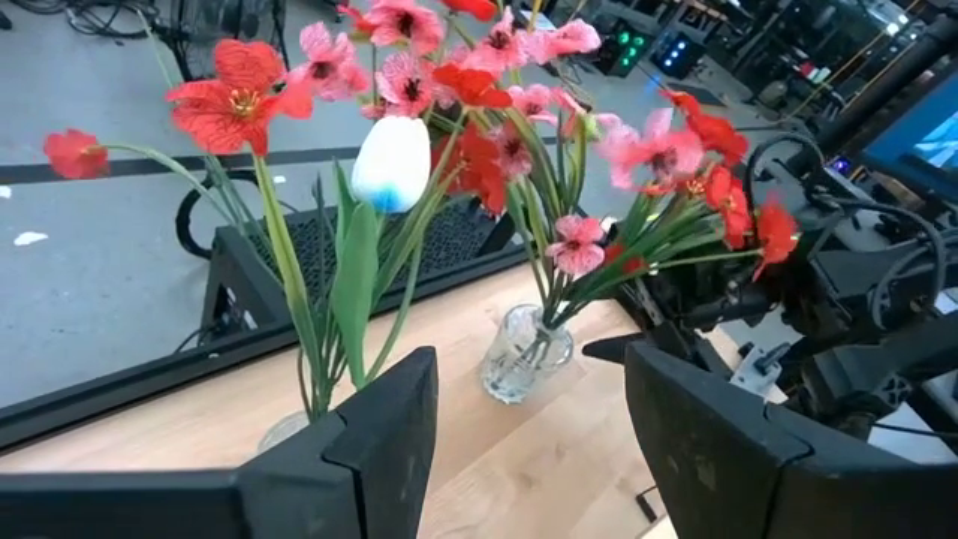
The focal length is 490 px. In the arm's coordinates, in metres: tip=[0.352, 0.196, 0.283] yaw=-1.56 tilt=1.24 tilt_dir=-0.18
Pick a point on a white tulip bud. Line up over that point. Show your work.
White tulip bud: pixel (392, 162)
Where the gripper would land: below the image
Error right in the image ≈ -0.035 m
Error up in the image ≈ 0.130 m
Image right, in the arm's axes = (cos(yaw), sin(yaw)) = (cos(-1.56), sin(-1.56)) = (0.011, -1.000)
Image up, in the arm's axes = (-sin(yaw), cos(yaw)) = (1.000, 0.011)
Move = error right × image right + error up × image up = -0.035 × (0.011, -1.000) + 0.130 × (1.000, 0.011) = (0.130, 0.036) m
Goal = tip + move = (0.352, 0.196) + (0.130, 0.036) = (0.482, 0.232) m
Distance to move = √(0.130² + 0.036²) = 0.135 m
Lined up before the move (within 0.02 m)? 0.135 ≥ 0.02, so no
